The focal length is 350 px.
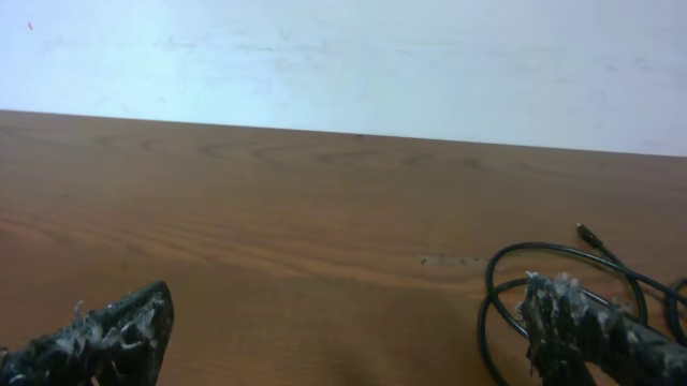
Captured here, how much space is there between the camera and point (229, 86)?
61.1 centimetres

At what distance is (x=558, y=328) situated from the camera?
0.257 ft

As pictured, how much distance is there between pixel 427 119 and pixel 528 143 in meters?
0.169

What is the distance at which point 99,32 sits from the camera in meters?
0.604

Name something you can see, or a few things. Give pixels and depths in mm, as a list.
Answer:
- plug [581, 227]: 378 mm

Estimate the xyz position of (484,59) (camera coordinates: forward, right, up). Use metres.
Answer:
(0.518, 0.216, 0.197)

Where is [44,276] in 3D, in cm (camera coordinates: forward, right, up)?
(32.9, -28.2, -8.1)

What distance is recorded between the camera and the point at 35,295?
309 millimetres

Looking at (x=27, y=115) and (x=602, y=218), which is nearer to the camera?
(x=602, y=218)

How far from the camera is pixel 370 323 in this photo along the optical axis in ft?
0.935

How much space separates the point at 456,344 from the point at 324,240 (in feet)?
0.538

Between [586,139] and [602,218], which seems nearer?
[602,218]

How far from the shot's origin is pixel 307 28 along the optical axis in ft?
1.772

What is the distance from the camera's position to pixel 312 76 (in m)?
0.576

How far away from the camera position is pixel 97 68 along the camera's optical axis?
25.14 inches

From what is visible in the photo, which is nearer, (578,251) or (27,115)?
(578,251)

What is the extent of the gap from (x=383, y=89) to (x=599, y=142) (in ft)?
1.160

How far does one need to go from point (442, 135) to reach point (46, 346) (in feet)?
1.920
